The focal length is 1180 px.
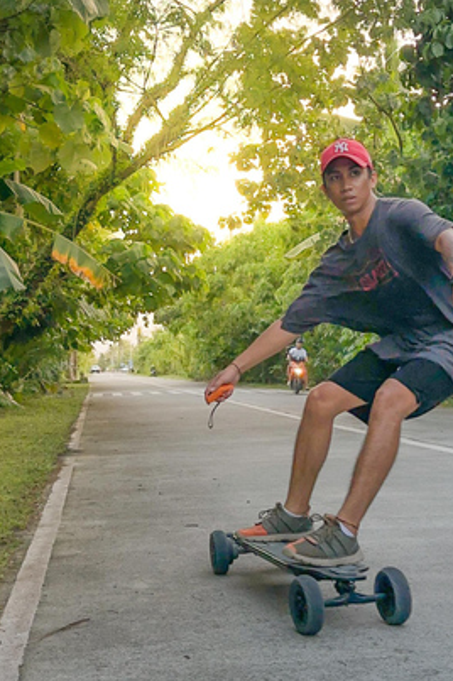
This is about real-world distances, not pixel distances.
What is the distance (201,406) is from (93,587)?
82.0 ft

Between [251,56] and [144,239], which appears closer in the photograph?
[251,56]

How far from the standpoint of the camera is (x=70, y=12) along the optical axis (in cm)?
538

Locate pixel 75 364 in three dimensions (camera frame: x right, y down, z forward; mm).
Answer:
(-9464, 1493, 73977)

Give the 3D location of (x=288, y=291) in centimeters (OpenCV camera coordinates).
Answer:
(292, -231, 5570)

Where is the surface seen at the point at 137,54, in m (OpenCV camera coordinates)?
(-1.34, -4.32, 17.99)

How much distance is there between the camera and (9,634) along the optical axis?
4990mm

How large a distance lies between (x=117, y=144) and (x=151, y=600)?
16.4ft

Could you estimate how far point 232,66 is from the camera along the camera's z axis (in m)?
19.6

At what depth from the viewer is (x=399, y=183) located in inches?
1032

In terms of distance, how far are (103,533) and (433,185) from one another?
53.7ft

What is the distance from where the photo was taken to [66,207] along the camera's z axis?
2089cm

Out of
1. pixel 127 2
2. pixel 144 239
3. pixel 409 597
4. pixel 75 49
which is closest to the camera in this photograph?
pixel 409 597

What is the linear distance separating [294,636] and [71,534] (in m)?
3.31

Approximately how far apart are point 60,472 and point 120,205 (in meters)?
12.1

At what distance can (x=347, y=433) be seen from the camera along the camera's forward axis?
1628 centimetres

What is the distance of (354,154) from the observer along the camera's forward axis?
16.8ft

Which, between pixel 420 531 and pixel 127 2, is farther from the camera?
pixel 127 2

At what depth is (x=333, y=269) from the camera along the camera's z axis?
213 inches

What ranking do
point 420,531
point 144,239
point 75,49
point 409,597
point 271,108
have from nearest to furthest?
point 409,597 < point 75,49 < point 420,531 < point 271,108 < point 144,239

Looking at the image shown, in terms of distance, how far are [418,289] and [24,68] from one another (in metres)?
2.43

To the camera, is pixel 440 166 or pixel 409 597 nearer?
pixel 409 597

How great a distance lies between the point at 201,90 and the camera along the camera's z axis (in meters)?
19.7
